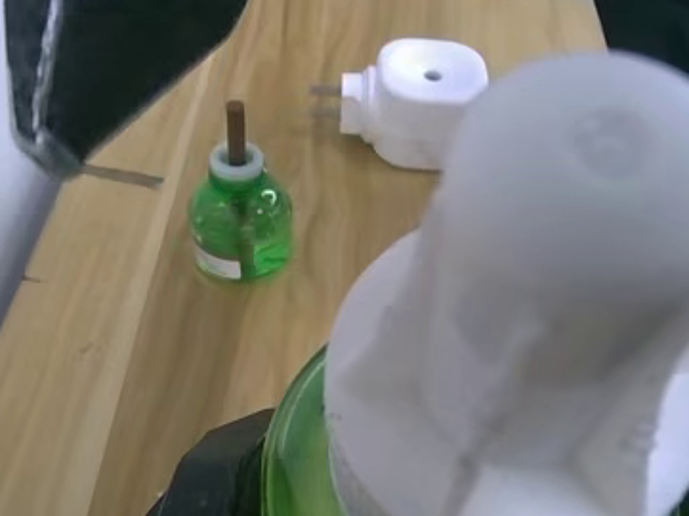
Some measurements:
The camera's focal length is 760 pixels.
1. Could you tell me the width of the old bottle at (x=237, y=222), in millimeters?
About 36 millimeters across.
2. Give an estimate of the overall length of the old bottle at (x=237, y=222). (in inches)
Approximately 2.9 inches.
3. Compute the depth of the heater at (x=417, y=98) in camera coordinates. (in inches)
Maybe 13.6 inches.
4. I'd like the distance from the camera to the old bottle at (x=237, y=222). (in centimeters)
30.2 centimeters.
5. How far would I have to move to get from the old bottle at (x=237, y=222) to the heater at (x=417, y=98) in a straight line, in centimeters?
Roughly 10.8 centimeters.
